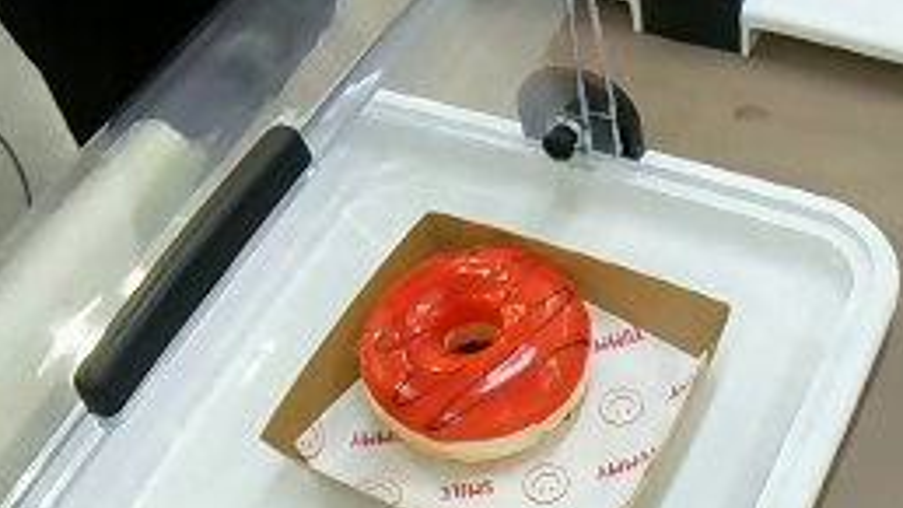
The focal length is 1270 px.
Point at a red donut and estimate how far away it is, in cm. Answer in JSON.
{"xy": [477, 345], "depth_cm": 49.5}
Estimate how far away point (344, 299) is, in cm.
54.9
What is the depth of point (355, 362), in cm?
51.1
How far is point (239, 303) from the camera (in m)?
0.558
